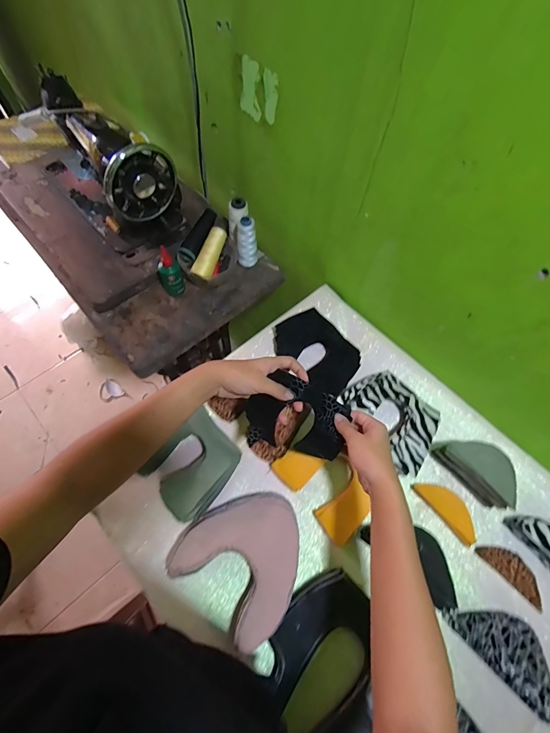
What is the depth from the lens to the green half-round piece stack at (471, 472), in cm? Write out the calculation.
Edges: (442, 441), (514, 509)
True span across the view ≈ 15.9 cm
Span in pixels = √((514 − 442)² + (509 − 441)²) = 99 px
Focal length ≈ 350 px
Depth = focal length × true span ÷ span in pixels = 350 × 15.9 ÷ 99 = 56.2 cm
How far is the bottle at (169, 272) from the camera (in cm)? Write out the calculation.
Edges: (160, 247), (181, 294)
True span across the view ≈ 10.5 cm
Span in pixels = √((181 − 160)² + (294 − 247)²) = 51 px
Depth = focal length × true span ÷ span in pixels = 350 × 10.5 ÷ 51 = 72.1 cm
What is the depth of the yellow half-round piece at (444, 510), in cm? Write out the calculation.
Edges: (415, 483), (473, 545)
True span across the view ≈ 13.4 cm
Span in pixels = √((473 − 415)² + (545 − 483)²) = 85 px
Depth = focal length × true span ÷ span in pixels = 350 × 13.4 ÷ 85 = 55.2 cm
